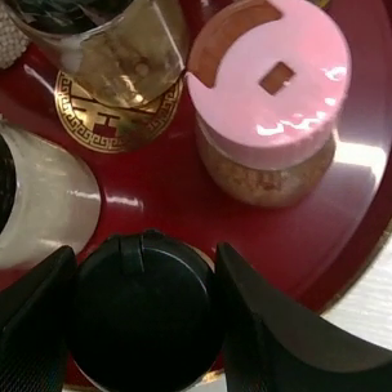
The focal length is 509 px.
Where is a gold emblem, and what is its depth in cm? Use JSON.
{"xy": [115, 119], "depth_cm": 26.9}
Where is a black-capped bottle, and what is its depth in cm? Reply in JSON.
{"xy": [141, 308], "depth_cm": 11.9}
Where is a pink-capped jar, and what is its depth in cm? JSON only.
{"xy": [270, 96], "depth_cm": 14.5}
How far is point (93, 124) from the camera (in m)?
0.271
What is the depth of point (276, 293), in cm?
10.4
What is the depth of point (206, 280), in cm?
12.2
